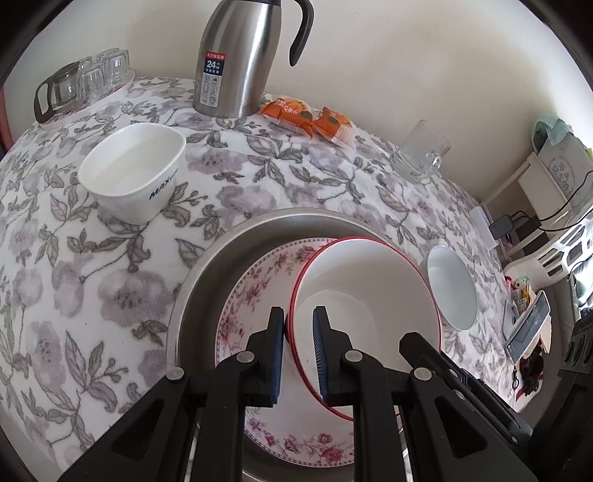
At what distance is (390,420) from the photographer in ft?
0.155

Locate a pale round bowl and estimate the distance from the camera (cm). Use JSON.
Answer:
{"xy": [452, 289], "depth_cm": 26.1}

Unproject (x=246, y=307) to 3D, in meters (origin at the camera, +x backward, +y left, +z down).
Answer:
(-0.155, 0.034, 0.037)

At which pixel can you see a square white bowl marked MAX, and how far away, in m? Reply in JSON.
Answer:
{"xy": [130, 171], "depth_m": 0.215}

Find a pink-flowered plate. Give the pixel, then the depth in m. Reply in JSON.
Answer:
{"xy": [259, 282], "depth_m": 0.164}

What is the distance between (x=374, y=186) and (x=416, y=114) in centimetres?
30.3

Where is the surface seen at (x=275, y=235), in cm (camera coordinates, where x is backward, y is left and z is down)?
(-17.6, 1.5, -1.5)

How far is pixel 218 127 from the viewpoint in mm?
300

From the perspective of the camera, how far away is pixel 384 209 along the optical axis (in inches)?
12.79

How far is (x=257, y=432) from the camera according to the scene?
0.108 metres

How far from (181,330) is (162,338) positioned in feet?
0.217

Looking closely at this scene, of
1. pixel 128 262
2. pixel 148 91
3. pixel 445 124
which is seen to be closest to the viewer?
pixel 128 262

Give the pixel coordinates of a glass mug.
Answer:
[423,152]

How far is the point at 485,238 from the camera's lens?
42.5cm

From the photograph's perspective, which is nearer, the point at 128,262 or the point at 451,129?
the point at 128,262

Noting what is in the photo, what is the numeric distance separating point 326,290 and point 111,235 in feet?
0.729

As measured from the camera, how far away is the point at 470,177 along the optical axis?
0.522 m

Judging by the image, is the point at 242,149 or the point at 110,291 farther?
the point at 242,149

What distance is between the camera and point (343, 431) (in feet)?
0.442

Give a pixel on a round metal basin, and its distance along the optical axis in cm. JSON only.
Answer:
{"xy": [208, 267], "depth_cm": 14.3}

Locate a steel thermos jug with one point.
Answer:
(241, 59)

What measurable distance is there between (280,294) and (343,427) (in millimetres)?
122

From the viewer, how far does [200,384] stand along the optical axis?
0.069 m
